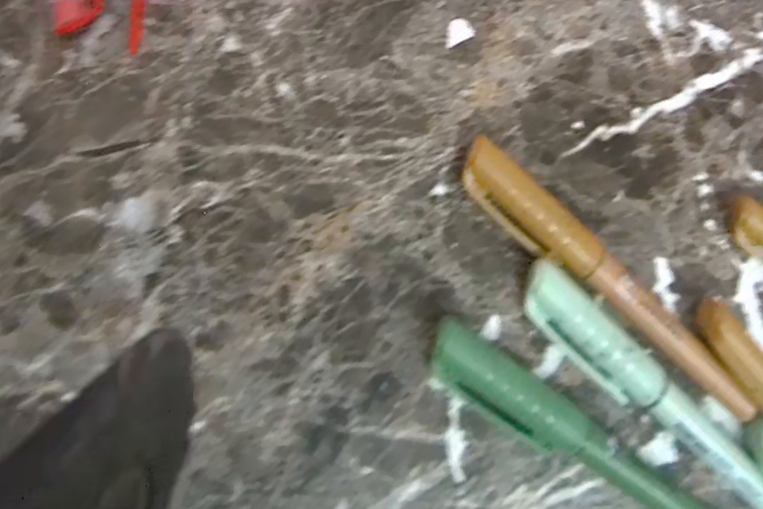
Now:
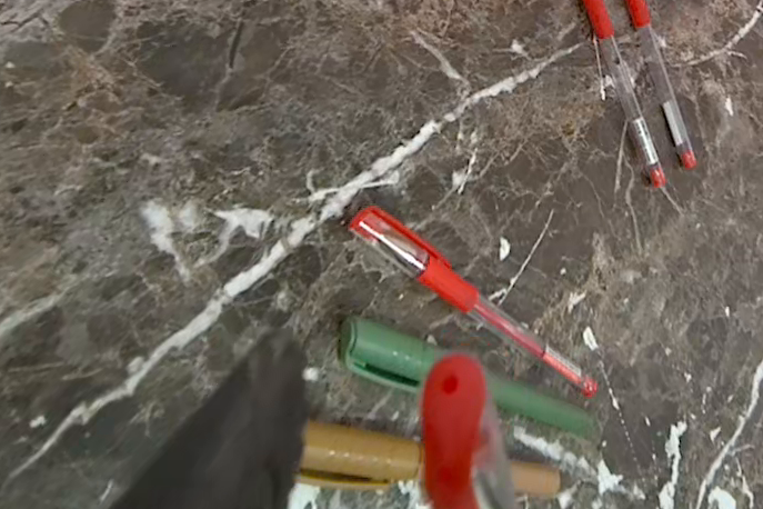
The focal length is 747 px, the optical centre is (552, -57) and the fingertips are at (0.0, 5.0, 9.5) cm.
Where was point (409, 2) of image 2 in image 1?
out of view
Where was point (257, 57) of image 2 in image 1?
out of view
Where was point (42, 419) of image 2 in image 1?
[580, 124]
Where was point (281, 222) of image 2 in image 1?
[737, 46]
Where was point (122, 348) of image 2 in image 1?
[629, 96]
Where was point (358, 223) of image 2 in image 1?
out of view
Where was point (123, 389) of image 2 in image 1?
[629, 127]
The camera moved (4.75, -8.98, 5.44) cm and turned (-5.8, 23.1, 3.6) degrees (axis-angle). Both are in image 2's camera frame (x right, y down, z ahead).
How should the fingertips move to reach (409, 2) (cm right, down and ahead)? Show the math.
In image 1: out of view, so can't triangulate
Estimated depth ≈ 34.1 cm
Right of the camera ≈ -6.5 cm
Down from the camera ≈ 2.5 cm
From the fingertips = (right, down, depth) - fingertips = (-6.5, 2.5, 34.1) - (0.0, 5.0, 9.5) = (-6.5, -2.5, 24.6) cm
Would closing now pinch that exact spot? no
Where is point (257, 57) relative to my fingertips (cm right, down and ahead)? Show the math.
In image 1: out of view, so can't triangulate
Estimated depth ≈ 28.6 cm
Right of the camera ≈ -11.3 cm
Down from the camera ≈ 4.1 cm
From the fingertips = (right, down, depth) - fingertips = (-11.3, 4.1, 28.6) - (0.0, 5.0, 9.5) = (-11.3, -0.9, 19.1) cm
Would closing now pinch that exact spot? no
